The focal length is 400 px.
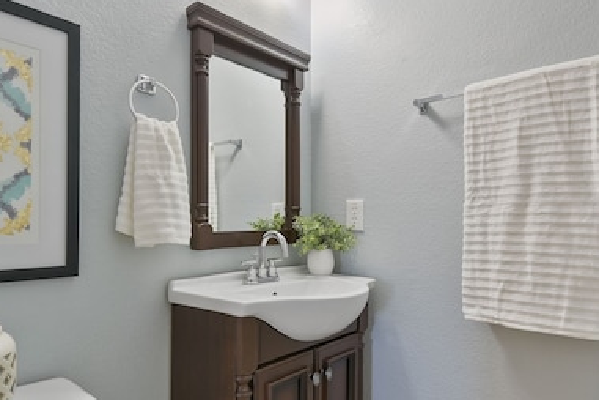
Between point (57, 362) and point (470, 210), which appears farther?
point (470, 210)

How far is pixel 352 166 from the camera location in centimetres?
170

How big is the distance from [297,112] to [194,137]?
21.9 inches

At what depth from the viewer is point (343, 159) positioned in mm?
1732

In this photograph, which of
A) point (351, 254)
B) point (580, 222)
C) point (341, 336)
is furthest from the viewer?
point (351, 254)

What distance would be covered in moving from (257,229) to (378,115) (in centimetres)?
66

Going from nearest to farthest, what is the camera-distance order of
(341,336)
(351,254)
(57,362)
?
(57,362) → (341,336) → (351,254)

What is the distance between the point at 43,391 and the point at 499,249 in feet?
4.31

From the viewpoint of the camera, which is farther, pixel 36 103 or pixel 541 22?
pixel 541 22

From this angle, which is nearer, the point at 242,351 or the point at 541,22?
the point at 242,351

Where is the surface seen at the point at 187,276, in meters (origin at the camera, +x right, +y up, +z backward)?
(-0.39, -0.26, -1.31)

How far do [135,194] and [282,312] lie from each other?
54 cm

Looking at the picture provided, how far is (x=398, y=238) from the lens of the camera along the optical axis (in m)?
1.55

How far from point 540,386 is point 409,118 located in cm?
98

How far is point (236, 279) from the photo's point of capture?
1424 millimetres

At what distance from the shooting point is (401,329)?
1.52m

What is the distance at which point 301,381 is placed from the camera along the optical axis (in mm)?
1221

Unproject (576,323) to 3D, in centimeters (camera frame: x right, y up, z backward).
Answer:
(74, -34, -112)

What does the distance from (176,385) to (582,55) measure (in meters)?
1.56

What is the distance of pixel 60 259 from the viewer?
0.99 metres

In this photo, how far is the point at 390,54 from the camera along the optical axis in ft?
5.36

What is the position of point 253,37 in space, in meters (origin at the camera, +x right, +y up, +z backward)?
(-0.18, 0.60, -1.54)

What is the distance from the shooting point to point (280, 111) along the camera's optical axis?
5.69ft
